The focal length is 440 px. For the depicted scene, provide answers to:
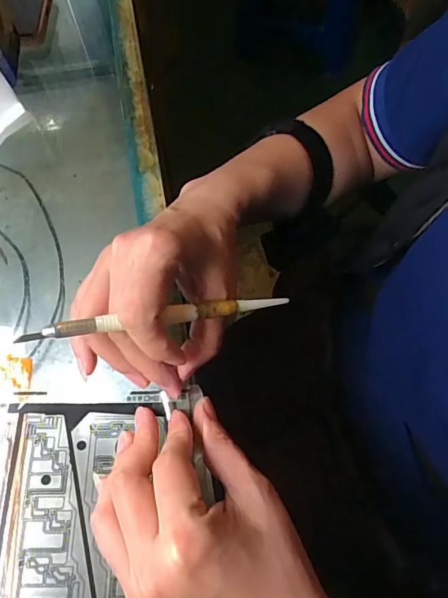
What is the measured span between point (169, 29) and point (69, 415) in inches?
51.08

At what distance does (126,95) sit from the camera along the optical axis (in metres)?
0.367

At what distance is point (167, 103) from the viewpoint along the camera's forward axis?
146.8 centimetres

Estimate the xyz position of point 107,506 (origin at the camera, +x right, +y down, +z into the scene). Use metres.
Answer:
(-0.057, 0.102, 0.216)

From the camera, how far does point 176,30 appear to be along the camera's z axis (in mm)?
1268

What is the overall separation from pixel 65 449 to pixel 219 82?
4.750 ft

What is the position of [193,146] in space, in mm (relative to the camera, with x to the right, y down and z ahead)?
(-115, -581, 1676)

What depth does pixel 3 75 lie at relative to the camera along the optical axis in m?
0.349

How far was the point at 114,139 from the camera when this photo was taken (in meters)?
0.562

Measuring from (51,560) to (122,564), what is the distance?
5.8cm

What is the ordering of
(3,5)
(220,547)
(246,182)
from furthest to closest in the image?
(3,5) → (246,182) → (220,547)

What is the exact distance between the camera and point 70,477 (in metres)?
0.249

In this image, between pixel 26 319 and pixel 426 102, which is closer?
pixel 426 102

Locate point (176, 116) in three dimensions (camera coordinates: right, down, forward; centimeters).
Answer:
(-16.5, -62.9, 151.8)

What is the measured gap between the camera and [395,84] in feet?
1.075

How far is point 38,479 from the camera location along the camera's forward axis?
0.248 m

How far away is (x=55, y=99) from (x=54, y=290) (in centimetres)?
28.0

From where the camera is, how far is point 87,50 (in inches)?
23.47

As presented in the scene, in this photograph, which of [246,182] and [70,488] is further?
[246,182]

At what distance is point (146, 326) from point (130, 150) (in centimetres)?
19.2

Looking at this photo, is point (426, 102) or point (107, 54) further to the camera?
point (107, 54)

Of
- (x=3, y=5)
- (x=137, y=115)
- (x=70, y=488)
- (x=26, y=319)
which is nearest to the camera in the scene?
(x=70, y=488)

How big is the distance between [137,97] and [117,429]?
0.265 metres
